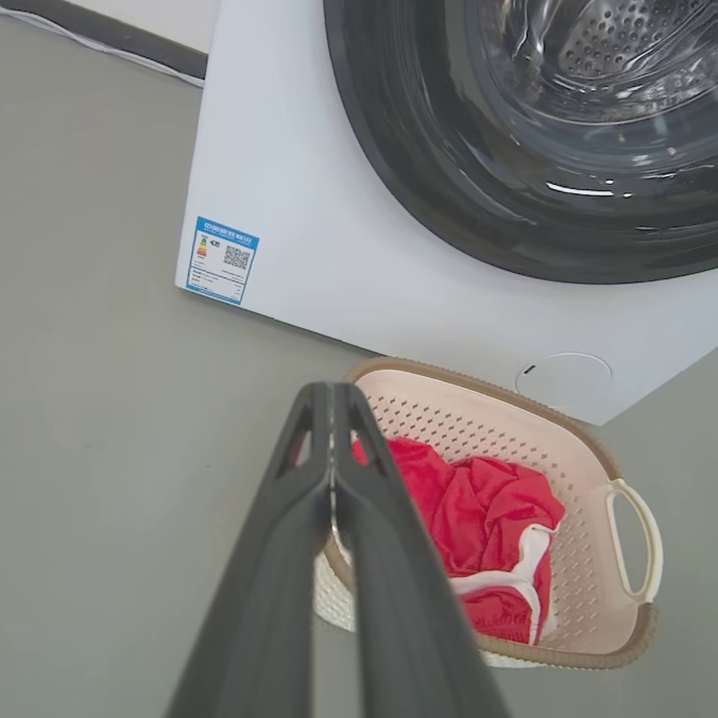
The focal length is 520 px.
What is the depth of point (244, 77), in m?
0.500
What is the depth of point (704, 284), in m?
0.572
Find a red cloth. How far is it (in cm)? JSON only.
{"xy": [481, 496], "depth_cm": 56.0}
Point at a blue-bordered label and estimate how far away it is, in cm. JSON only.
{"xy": [221, 246], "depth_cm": 66.6}
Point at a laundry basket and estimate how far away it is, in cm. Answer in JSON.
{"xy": [439, 408], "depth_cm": 58.3}
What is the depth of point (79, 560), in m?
0.484
